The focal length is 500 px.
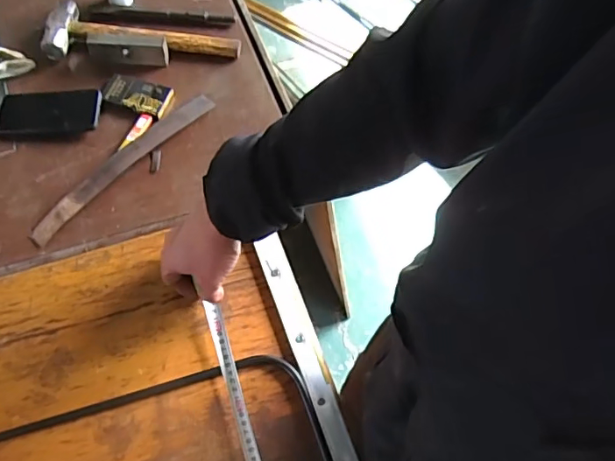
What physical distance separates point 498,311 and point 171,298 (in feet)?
1.556

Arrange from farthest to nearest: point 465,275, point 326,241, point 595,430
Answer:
point 326,241 > point 465,275 > point 595,430

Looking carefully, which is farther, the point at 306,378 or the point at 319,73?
the point at 319,73

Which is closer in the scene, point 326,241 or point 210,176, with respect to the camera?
point 210,176

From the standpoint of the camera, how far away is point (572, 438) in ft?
0.692

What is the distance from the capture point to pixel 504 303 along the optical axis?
0.775ft

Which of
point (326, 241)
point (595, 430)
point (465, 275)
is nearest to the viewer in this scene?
point (595, 430)

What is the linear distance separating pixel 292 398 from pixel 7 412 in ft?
1.113

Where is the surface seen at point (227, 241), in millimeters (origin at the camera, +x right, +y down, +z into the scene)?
(-87, 13, 532)

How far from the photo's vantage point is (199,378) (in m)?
0.591

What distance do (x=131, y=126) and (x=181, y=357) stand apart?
1.174ft

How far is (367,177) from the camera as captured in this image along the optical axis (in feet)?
1.514

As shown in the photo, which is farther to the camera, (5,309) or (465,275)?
(5,309)

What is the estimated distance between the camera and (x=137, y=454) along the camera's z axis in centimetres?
54.8

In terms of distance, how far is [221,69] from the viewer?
79.9cm

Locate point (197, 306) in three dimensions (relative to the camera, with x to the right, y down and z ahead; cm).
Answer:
(-14.2, 9.8, 63.0)

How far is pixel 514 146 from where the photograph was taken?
0.232m

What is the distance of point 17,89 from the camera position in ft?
2.470

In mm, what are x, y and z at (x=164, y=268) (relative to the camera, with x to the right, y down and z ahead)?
(-168, 44, 571)

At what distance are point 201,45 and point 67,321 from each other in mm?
467

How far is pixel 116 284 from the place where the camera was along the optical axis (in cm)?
63.3

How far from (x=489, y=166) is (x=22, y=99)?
2.425ft

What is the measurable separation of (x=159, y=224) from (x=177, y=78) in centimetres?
24.9
